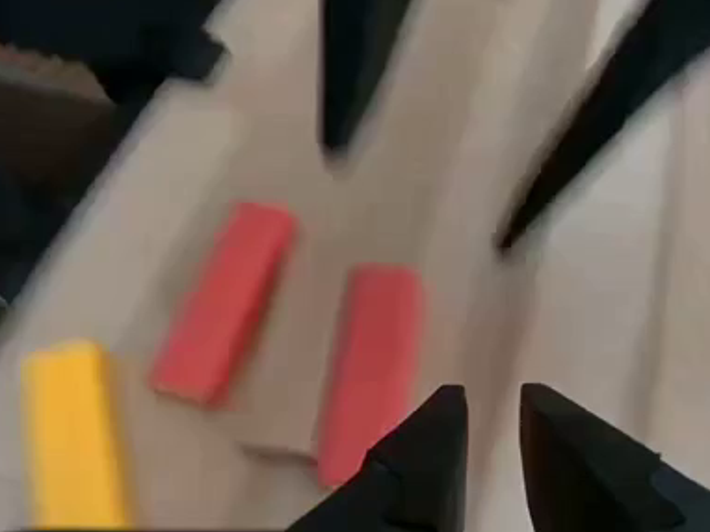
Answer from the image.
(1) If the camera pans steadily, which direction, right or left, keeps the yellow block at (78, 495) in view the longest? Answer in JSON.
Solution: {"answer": "left"}
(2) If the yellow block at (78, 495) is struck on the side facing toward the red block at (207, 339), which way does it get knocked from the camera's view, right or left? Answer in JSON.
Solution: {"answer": "left"}
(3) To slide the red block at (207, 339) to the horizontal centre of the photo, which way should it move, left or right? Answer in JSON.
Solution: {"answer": "right"}
